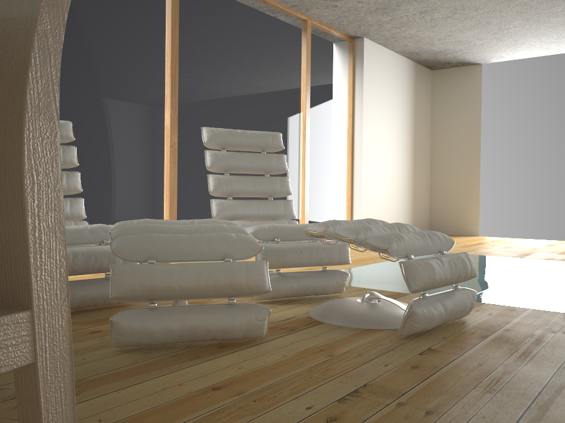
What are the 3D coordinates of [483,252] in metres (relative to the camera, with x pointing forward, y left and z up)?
(5.51, -2.00, -0.41)

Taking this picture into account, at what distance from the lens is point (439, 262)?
7.31ft

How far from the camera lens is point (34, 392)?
520mm

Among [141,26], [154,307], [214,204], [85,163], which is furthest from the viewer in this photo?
[141,26]

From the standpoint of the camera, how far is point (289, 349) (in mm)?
1965

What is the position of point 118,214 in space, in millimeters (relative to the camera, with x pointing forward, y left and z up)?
(4015, 1191, -25)

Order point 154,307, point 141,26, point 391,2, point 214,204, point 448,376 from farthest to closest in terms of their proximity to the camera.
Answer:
point 391,2
point 141,26
point 214,204
point 154,307
point 448,376

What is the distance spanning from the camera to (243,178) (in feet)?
11.2

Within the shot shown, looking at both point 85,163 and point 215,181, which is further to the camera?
point 85,163

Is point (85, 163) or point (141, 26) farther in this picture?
point (141, 26)

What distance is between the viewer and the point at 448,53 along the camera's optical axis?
23.7 ft

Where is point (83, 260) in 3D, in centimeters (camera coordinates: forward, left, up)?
(246, 89, -22)

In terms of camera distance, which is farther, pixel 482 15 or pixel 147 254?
pixel 482 15

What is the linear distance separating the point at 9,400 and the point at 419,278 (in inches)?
55.5

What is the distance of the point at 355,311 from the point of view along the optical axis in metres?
2.39

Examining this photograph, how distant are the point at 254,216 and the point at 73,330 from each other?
1417 mm

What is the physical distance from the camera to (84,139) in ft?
12.4

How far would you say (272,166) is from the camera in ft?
11.6

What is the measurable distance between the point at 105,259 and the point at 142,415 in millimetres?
1286

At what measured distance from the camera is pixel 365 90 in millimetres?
6605

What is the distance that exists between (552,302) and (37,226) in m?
2.95

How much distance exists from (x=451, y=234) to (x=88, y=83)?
589cm

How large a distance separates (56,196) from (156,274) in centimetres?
141
